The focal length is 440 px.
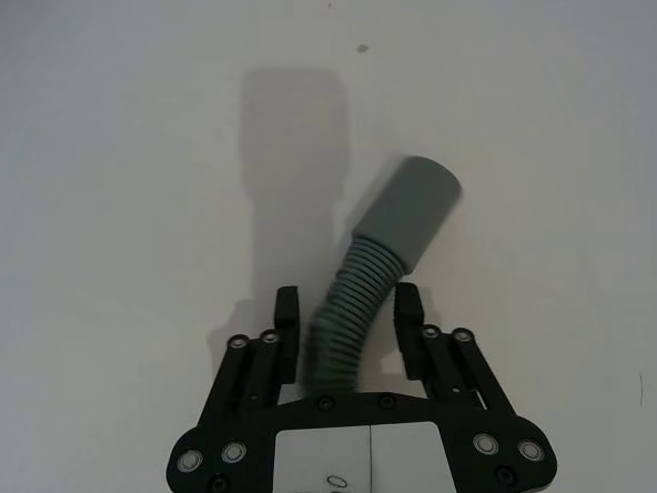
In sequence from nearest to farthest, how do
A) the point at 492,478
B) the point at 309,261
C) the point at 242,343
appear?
the point at 492,478, the point at 242,343, the point at 309,261

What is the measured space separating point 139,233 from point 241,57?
0.321 ft

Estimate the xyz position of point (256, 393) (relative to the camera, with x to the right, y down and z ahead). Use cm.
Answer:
(-2.2, 4.5, 13.3)

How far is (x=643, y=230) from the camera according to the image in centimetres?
20.4

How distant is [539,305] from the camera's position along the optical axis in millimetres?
193

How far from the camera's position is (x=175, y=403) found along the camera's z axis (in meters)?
0.174

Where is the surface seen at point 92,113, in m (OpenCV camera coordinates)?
(-0.108, -0.061, 0.200)

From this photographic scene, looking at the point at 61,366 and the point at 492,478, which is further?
the point at 61,366

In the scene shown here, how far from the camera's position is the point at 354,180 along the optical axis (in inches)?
7.92

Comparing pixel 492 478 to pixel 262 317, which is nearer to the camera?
pixel 492 478

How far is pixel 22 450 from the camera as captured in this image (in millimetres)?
167

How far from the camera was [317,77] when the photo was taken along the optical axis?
0.212m

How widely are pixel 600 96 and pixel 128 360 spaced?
0.256 m

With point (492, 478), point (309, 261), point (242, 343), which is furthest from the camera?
point (309, 261)

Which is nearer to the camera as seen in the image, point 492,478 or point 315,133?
point 492,478

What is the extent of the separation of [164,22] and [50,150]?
0.082 meters

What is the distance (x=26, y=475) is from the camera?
0.543 feet

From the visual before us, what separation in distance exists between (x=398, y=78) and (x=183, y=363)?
0.543 feet

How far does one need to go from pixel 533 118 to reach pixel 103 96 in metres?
0.206

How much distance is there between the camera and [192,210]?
19.3cm

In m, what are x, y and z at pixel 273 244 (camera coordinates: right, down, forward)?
(-0.024, -0.001, 0.192)

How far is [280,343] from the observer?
15.4 cm

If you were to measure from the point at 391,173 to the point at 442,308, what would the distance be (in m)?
0.065
